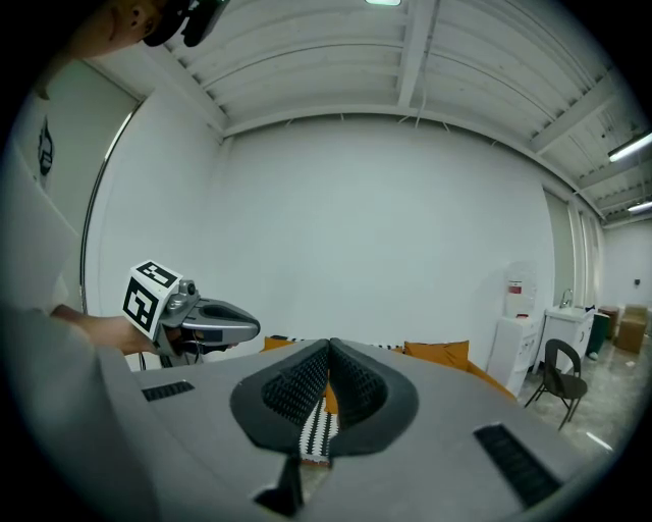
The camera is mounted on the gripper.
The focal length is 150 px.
Question: What's the depth to the spot at (270, 225)?
(1) 0.93 m (2) 2.14 m (3) 1.41 m (4) 0.61 m
Answer: (3)

Question: does the spot at (345, 243) exceed 0.6 m in distance from the camera
(1) No (2) Yes
Answer: (2)

Question: Between the spot at (342, 257) and the spot at (276, 140), which is further from where the shot was taken?
(1) the spot at (342, 257) (2) the spot at (276, 140)
Answer: (2)

